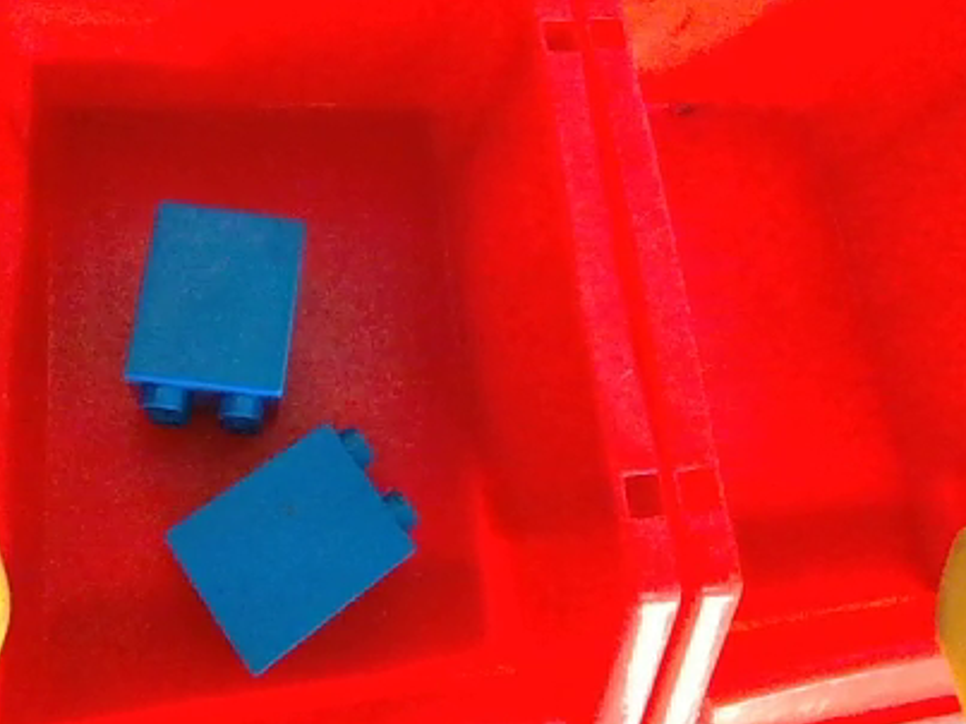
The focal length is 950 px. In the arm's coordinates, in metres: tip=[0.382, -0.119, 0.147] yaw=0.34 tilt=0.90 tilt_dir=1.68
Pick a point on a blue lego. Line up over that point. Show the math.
Blue lego: at (300, 535)
Going straight down, the gripper lands at: (320, 600)
Offset right in the picture ~ -0.005 m
Offset up in the picture ~ 0.011 m
Picture right, in the arm's axes = (cos(yaw), sin(yaw)) = (cos(0.34), sin(0.34)) = (0.943, 0.333)
Picture up, in the arm's axes = (-sin(yaw), cos(yaw)) = (-0.333, 0.943)
Move = offset right * picture right + offset up * picture up = -0.005 * (0.943, 0.333) + 0.011 * (-0.333, 0.943) = (-0.008, 0.009) m
New position = tip + move = (0.382, -0.119) + (-0.008, 0.009) = (0.374, -0.110) m
Length of the move = sqrt((-0.008)**2 + 0.009**2) = 0.012 m
Already lined up (within 0.02 m)? 0.012 < 0.02, so yes
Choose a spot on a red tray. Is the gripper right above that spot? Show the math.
Red tray: at (348, 61)
Going straight down, the gripper lands at: (320, 600)
Offset right in the picture ~ -0.002 m
Offset up in the picture ~ 0.124 m
Picture right, in the arm's axes = (cos(yaw), sin(yaw)) = (cos(0.34), sin(0.34)) = (0.943, 0.333)
Picture up, in the arm's axes = (-sin(yaw), cos(yaw)) = (-0.333, 0.943)
Move = offset right * picture right + offset up * picture up = -0.002 * (0.943, 0.333) + 0.124 * (-0.333, 0.943) = (-0.043, 0.116) m
New position = tip + move = (0.382, -0.119) + (-0.043, 0.116) = (0.339, -0.003) m
Length of the move = sqrt((-0.043)**2 + 0.116**2) = 0.124 m
Lined up (within 0.02 m)? 0.124 >= 0.02, so no
